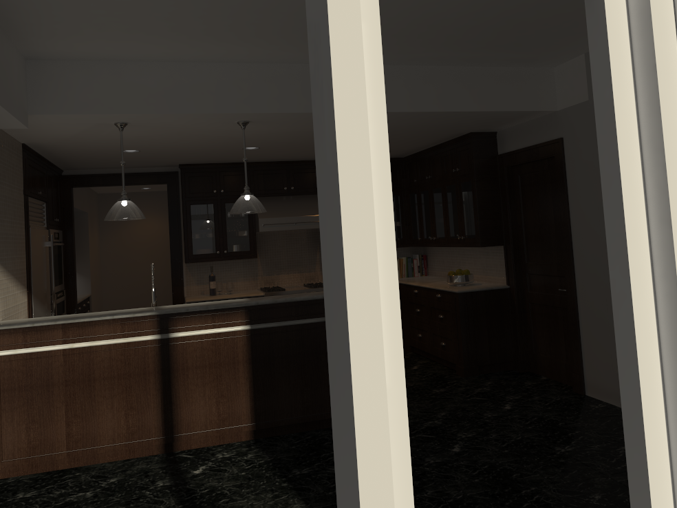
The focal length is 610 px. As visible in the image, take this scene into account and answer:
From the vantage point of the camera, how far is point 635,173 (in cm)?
134

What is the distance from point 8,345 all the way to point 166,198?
710cm

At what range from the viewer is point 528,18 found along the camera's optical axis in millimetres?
4117

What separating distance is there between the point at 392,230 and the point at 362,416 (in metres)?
0.35

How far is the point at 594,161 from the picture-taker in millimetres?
5138

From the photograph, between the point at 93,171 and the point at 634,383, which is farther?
the point at 93,171

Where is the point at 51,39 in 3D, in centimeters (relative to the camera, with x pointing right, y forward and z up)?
(-192, 395, 143)

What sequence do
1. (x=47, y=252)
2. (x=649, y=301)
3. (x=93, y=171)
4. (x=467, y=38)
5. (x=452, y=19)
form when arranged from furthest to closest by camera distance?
(x=93, y=171)
(x=47, y=252)
(x=467, y=38)
(x=452, y=19)
(x=649, y=301)

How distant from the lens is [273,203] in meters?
7.85

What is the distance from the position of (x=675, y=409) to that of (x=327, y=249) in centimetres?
84

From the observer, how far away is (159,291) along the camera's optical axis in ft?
37.0

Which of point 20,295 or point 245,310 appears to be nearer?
point 245,310

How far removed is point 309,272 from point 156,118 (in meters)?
4.00

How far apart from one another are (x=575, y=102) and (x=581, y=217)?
40.0 inches

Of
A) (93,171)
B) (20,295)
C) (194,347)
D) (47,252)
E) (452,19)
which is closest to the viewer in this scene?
(452,19)

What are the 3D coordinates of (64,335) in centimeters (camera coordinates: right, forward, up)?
(-201, 454, -59)

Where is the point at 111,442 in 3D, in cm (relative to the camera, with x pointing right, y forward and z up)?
(-168, 464, -138)

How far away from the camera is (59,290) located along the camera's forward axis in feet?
23.2

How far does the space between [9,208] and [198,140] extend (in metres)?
1.78

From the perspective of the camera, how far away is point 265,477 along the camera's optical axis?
421 cm

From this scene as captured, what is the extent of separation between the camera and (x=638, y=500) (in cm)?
139

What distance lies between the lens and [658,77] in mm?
1283

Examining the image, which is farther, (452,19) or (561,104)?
(561,104)
